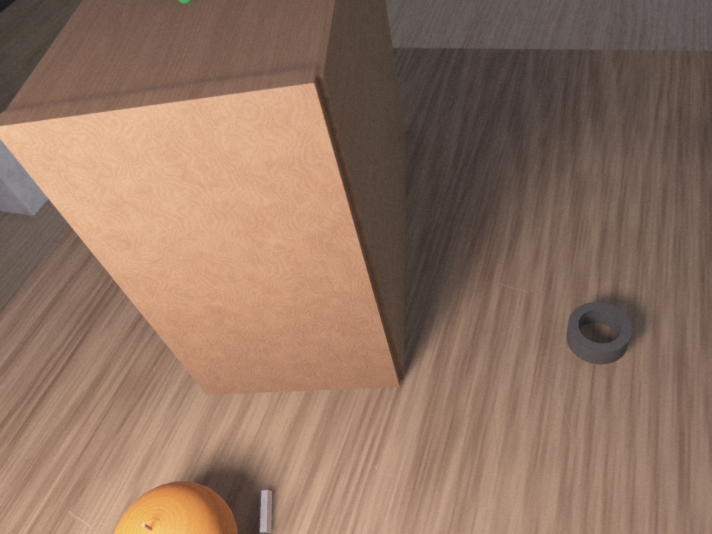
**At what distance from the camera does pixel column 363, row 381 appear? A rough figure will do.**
Approximately 493 mm.

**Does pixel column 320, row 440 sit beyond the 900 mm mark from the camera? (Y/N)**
N.

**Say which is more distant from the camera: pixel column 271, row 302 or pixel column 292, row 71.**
Pixel column 271, row 302.

